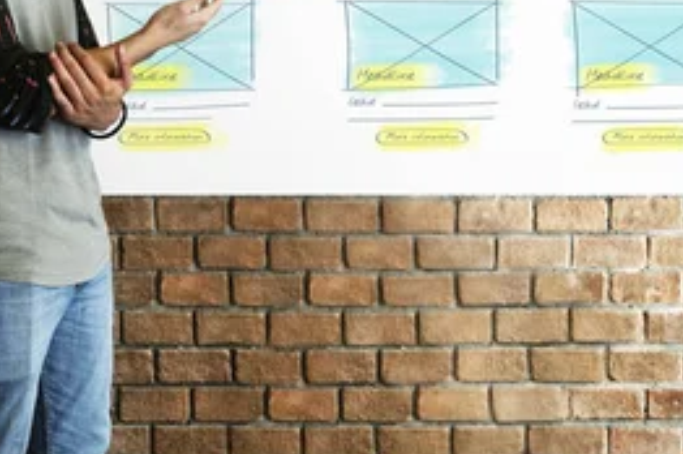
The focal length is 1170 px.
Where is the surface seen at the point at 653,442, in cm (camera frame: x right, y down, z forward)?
(75, 52, 294)

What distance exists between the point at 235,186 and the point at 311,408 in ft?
1.86

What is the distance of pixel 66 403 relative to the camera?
89.6 inches

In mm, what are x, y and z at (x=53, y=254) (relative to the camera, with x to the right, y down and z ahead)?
(-530, 51, 2124)

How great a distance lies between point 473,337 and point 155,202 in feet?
2.73

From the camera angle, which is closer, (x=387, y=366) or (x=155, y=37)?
(x=155, y=37)

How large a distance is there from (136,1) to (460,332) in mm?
1110

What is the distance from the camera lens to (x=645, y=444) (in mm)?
2934

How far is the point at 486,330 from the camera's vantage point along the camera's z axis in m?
2.87

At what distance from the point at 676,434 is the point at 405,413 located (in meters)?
0.66

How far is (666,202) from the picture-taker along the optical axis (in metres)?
2.87

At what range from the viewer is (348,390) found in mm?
2856

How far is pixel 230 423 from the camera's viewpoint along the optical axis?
2841 mm

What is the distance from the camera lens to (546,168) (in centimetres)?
284

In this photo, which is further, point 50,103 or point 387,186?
point 387,186

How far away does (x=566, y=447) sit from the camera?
9.58 feet

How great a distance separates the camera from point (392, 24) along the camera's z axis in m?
2.78

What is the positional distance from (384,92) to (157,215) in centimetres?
62

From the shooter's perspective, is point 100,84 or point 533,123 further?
point 533,123

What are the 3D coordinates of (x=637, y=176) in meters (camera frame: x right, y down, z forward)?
(0.71, -0.12, 2.86)

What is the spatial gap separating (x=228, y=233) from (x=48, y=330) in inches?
28.1
